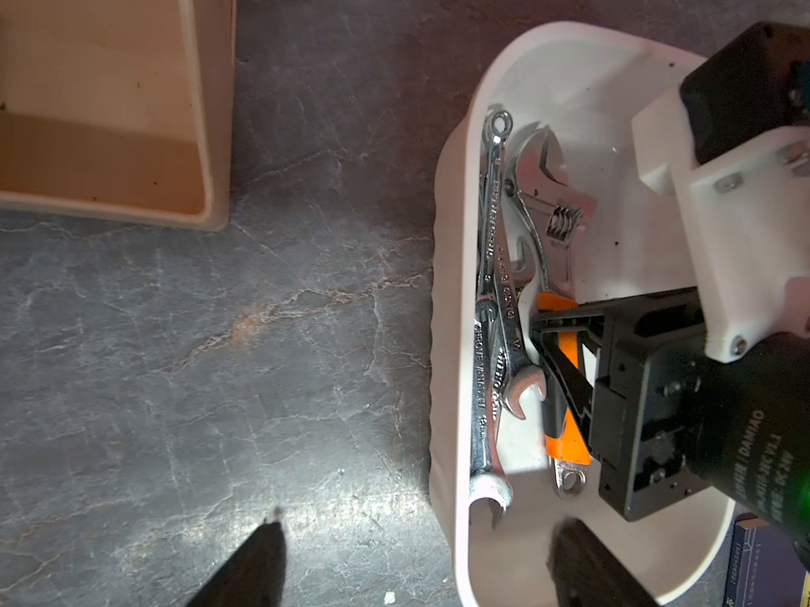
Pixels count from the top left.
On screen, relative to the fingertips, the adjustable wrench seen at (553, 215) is higher.
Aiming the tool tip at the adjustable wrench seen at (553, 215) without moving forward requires 8 centimeters to the right and 4 centimeters up.
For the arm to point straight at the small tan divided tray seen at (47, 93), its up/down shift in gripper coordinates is 9 centimeters up.
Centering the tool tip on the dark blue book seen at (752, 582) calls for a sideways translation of 27 centimeters to the right.
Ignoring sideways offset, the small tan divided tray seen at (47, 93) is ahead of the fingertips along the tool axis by 10 centimeters.
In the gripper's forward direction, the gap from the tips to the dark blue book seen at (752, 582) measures 13 centimeters.
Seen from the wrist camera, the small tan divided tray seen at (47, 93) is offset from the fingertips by 14 centimeters to the left.
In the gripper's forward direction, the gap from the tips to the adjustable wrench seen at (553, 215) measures 17 centimeters.
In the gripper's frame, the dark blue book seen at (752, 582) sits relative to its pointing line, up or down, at 24 centimeters down.
